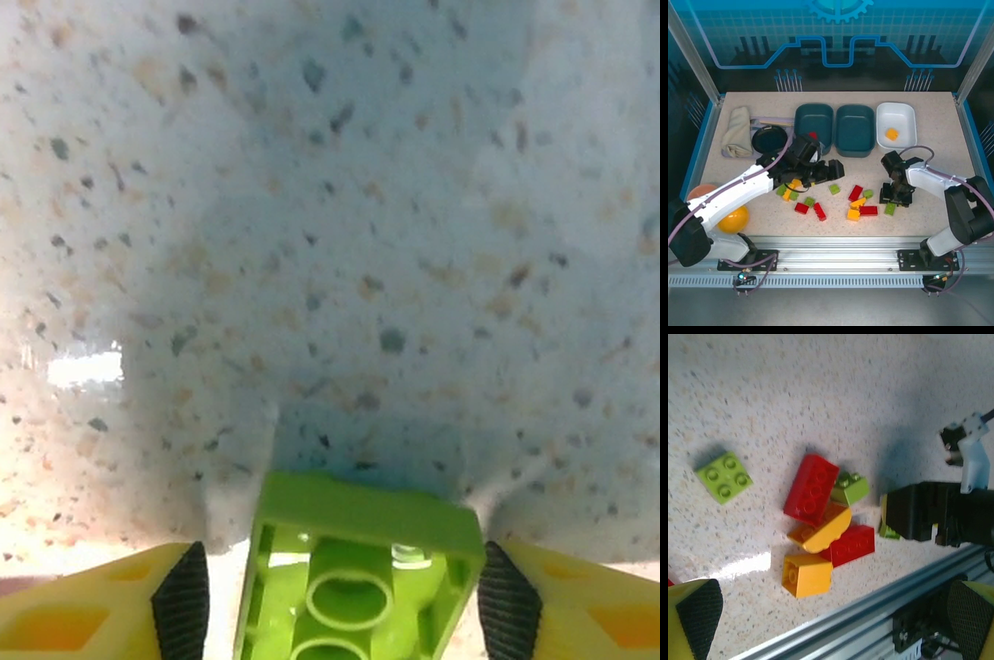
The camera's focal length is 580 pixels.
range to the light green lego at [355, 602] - 0.086 meters.
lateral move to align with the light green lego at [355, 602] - Right 0.002 meters.
